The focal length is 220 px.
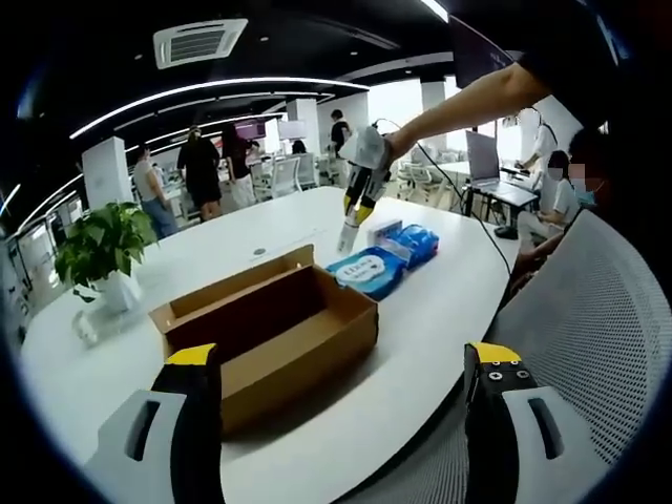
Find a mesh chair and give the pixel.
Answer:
(588, 347)

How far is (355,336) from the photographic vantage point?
10.72 inches

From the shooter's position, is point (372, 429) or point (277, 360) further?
point (277, 360)

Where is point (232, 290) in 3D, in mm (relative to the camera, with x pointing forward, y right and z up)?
(440, -245, -90)

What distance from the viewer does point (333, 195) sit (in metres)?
1.179

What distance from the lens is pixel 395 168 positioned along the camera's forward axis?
191.63 inches

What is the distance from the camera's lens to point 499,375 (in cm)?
6.5

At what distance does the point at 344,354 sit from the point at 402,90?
623.0 centimetres

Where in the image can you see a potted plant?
[100,246]

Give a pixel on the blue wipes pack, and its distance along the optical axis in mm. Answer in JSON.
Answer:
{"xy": [365, 273], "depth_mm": 450}

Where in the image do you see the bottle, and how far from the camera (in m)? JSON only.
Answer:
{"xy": [345, 236], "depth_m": 0.490}

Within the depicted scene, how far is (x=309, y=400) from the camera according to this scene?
24.7cm

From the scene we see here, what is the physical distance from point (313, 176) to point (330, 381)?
3.461 metres

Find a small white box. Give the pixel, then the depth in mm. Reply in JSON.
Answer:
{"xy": [386, 229], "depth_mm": 591}

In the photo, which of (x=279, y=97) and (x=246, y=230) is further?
(x=279, y=97)

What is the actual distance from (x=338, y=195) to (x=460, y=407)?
1081 mm

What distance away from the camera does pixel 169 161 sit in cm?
449.3

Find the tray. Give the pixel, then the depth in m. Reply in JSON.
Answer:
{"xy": [268, 331], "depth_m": 0.353}

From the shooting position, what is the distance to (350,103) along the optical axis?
18.642ft

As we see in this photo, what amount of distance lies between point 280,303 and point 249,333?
0.077 metres

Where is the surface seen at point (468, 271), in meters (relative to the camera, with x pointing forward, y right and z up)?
(0.477, 0.303, -0.053)

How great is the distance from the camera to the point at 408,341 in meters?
0.327

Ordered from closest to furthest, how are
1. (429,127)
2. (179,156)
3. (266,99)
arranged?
(429,127) → (179,156) → (266,99)
